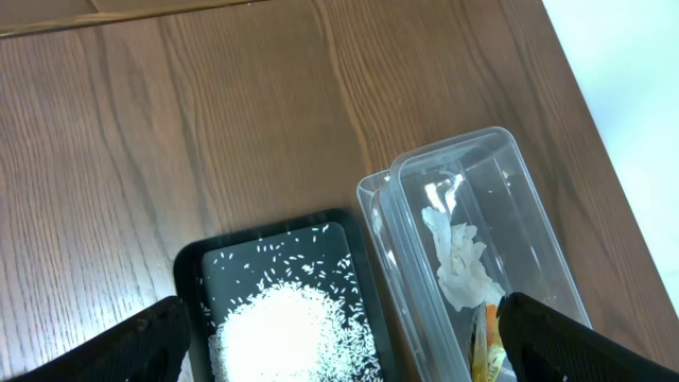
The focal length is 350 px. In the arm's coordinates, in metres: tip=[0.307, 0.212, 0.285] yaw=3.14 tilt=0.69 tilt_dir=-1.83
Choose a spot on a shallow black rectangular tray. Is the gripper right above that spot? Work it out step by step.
Shallow black rectangular tray: at (189, 265)
Going straight down, the gripper lands at: (285, 275)
Error right in the image ~ -0.100 m
Error up in the image ~ 0.010 m
Image right, in the arm's axes = (cos(yaw), sin(yaw)) = (cos(3.14), sin(3.14)) = (-1.000, 0.002)
Image up, in the arm's axes = (-sin(yaw), cos(yaw)) = (-0.002, -1.000)
Move = error right * image right + error up * image up = -0.100 * (-1.000, 0.002) + 0.010 * (-0.002, -1.000) = (0.100, -0.010) m
Goal = tip + move = (0.307, 0.212) + (0.100, -0.010) = (0.407, 0.202) m
Distance to move = sqrt(0.100**2 + (-0.010)**2) = 0.100 m
Lined up (within 0.02 m)? 0.100 >= 0.02, so no
